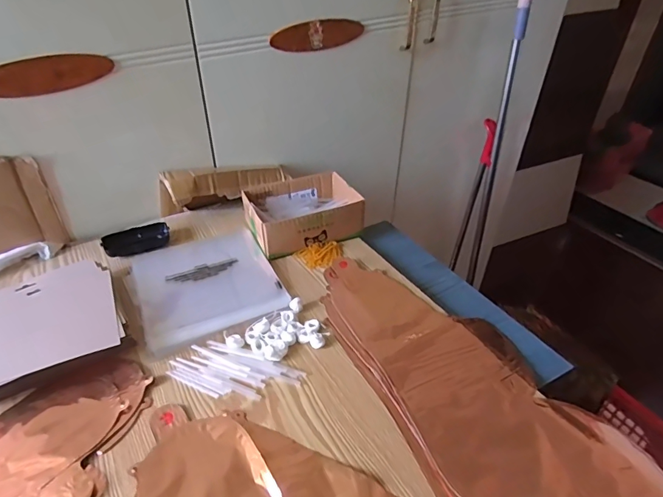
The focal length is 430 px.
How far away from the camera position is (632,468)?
459 millimetres

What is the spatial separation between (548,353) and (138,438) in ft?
1.723

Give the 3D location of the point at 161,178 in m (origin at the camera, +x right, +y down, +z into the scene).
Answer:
(-0.313, -0.128, 0.778)

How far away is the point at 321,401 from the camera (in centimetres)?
50.4

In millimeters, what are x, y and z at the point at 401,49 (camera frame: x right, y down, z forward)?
(143, -414, 933)

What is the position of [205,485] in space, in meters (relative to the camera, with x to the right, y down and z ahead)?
(-0.128, 0.240, 0.420)

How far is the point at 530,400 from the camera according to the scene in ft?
1.677

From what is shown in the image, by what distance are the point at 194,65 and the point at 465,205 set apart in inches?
33.25

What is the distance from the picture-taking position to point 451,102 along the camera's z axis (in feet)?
3.642

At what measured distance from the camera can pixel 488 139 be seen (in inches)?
45.83

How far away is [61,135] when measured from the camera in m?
0.673

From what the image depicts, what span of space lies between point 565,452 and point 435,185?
87.1cm

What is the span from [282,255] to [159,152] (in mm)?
299

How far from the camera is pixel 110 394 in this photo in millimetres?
496

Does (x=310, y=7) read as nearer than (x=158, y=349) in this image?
No

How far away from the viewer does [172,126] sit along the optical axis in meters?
0.761

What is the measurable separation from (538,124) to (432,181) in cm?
157.8

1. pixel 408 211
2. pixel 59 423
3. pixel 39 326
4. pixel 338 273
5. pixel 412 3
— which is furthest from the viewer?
pixel 408 211

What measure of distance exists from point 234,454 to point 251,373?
0.342ft

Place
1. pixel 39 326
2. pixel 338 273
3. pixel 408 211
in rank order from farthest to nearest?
pixel 408 211 > pixel 338 273 > pixel 39 326

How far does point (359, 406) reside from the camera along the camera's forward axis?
50.1 cm

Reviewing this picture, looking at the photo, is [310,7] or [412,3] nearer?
[412,3]

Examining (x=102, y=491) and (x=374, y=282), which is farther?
(x=374, y=282)
